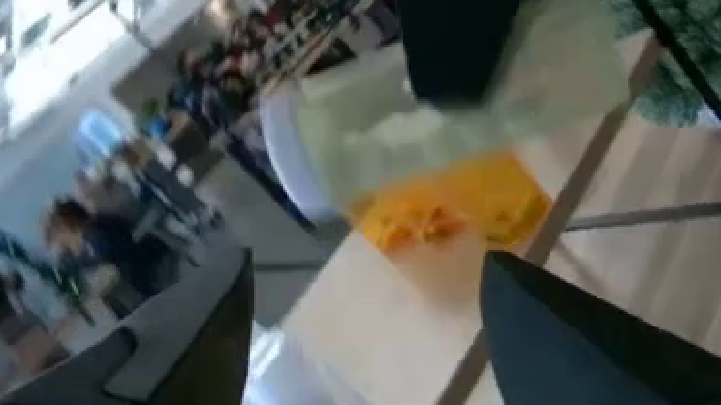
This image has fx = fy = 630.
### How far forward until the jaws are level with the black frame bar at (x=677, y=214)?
Only counting the approach direction, the black frame bar at (x=677, y=214) is forward of the fingertip plane by 32.3 cm.

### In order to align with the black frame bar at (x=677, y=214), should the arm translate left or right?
Compared with the jaws, the black frame bar at (x=677, y=214) is off to the right.

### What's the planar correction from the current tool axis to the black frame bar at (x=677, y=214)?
In the end effector's frame, pointing the fingers straight at the black frame bar at (x=677, y=214) calls for a shift of 24.8 cm to the right and 12.9 cm down.

